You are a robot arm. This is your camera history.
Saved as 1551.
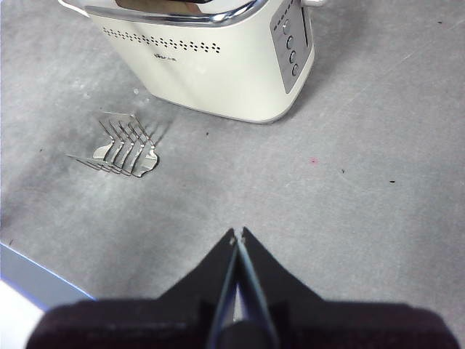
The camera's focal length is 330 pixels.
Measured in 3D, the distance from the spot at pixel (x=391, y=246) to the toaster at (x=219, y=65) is 259mm.
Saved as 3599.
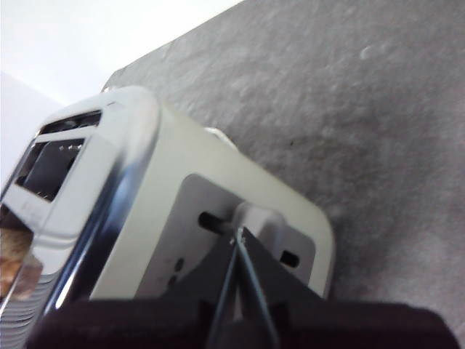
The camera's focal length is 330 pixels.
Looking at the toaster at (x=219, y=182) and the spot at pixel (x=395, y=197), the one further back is the spot at pixel (x=395, y=197).
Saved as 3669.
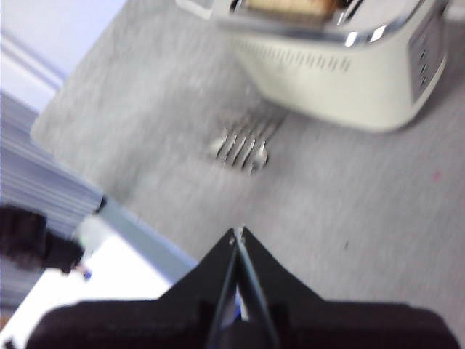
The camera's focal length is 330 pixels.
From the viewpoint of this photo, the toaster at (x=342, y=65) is 330mm away.
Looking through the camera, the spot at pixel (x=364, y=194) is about 410mm away.
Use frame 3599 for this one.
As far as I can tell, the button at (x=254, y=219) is 152mm from the camera.
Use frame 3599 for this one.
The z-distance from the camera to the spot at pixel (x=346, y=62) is 333mm.
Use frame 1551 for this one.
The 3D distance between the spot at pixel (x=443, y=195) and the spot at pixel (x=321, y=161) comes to 131mm.
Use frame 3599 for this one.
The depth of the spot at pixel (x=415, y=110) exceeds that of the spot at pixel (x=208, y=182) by 100mm.
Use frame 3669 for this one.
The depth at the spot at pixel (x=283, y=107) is 526mm.
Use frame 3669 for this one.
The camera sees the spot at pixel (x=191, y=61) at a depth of 686mm.
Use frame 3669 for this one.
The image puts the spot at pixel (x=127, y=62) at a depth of 798mm.
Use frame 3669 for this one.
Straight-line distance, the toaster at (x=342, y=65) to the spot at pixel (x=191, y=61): 428mm.
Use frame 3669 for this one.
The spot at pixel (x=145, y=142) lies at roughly 644mm from the camera.
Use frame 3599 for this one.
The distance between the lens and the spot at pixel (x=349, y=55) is 334mm.
